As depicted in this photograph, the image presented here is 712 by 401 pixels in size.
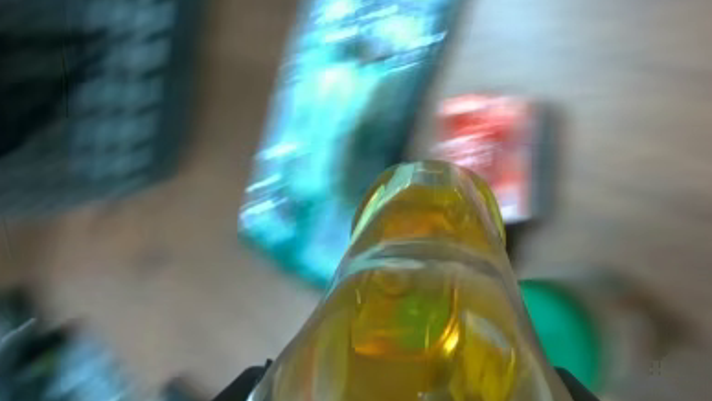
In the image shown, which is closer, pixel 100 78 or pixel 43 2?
pixel 43 2

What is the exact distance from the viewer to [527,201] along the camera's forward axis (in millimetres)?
343

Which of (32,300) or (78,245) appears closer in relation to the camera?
(78,245)

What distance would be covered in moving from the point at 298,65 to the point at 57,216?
588 mm

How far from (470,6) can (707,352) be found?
25.0 cm

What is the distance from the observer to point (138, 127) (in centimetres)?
60.3

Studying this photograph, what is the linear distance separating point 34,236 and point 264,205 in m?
0.59

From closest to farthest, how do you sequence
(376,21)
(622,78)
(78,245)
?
1. (622,78)
2. (376,21)
3. (78,245)

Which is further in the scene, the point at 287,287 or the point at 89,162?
the point at 89,162

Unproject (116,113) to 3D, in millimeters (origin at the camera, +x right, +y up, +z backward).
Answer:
(-224, 83, -581)

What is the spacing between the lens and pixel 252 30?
555mm

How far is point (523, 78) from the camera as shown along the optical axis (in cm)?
36.0

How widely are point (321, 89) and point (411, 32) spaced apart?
9.5cm

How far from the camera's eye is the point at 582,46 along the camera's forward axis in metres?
0.33

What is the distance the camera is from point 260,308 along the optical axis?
1.848 feet

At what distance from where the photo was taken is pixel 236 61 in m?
0.57

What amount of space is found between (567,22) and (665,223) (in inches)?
5.06

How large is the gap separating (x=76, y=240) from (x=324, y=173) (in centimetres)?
54.7

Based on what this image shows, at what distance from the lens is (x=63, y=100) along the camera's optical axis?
1.763 feet

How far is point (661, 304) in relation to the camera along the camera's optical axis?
307 millimetres

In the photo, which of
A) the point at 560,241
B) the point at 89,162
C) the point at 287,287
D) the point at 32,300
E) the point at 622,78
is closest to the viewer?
the point at 622,78

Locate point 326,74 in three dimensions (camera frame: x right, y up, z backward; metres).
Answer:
(-0.022, 0.098, -0.466)

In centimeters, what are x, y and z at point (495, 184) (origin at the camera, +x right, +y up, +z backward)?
(8.2, 0.9, -34.3)
